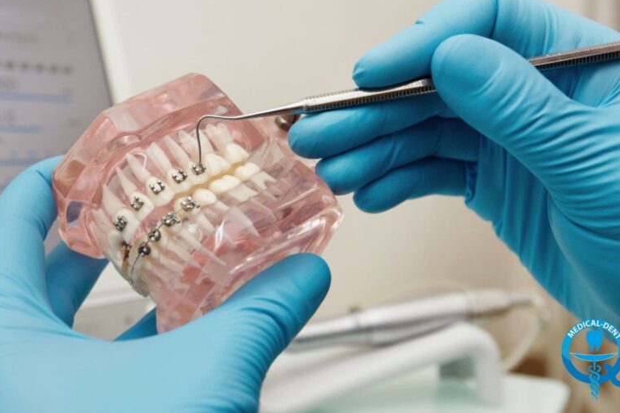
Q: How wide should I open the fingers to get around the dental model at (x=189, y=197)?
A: roughly 6.2 centimetres
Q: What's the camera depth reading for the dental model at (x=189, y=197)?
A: roughly 23.2 centimetres
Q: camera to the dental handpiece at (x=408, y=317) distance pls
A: roughly 37.7 centimetres
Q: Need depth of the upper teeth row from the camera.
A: roughly 23.3 centimetres
